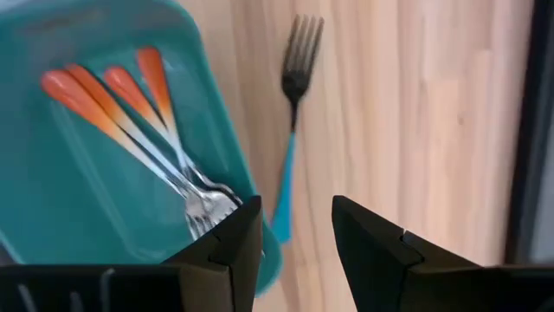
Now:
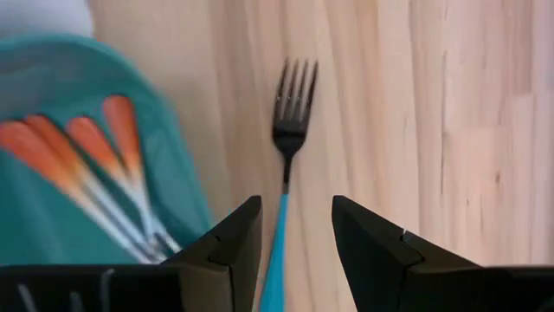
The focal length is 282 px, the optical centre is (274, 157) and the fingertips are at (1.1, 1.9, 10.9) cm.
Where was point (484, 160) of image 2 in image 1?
[452, 105]
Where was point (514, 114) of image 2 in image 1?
[476, 66]
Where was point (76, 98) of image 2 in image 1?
[111, 47]
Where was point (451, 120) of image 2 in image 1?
[427, 71]
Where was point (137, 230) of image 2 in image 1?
[171, 164]
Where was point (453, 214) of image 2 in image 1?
[426, 151]
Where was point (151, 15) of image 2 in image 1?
out of view
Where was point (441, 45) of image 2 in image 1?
[422, 8]
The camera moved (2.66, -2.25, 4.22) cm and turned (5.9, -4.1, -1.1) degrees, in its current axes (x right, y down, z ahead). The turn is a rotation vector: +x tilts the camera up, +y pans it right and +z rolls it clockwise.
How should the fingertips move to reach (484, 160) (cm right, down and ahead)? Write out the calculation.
Same point in image 1: (452, 105)
Lens distortion: small
Without the rotation = (452, 105) rotated by (-5.9, 4.1, 1.1) degrees = (480, 136)
Parallax in y = 136 − 160 = -24 px
Pixels from centre = 136 − 157 = -21 px
Depth = (focal length × move down − pixels from centre × move ahead) ÷ parallax = (282 × (-2.25) − (-21) × 4.22) ÷ (-24) = (-634.5 − (-88.62)) ÷ (-24) = -545.88 ÷ (-24) = 22.7 cm
Right of the camera ≈ 17.1 cm
Down from the camera ≈ 0.2 cm
Offset = (right, down, depth) − fingertips = (17.1, 0.2, 22.7) − (1.1, 1.9, 10.9) = (16.0, -1.7, 11.8) cm
Is that point where the fingertips would close? no
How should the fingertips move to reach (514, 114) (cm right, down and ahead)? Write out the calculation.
Same point in image 1: (476, 66)
Lens distortion: small, but the parallax is too slight for a reliable depth
Depth by eye ≈ 21.7 cm
Right of the camera ≈ 18.8 cm
Down from the camera ≈ -3.4 cm
Offset = (right, down, depth) − fingertips = (18.8, -3.4, 21.7) − (1.1, 1.9, 10.9) = (17.7, -5.3, 10.8) cm
Is that point where the fingertips would close? no
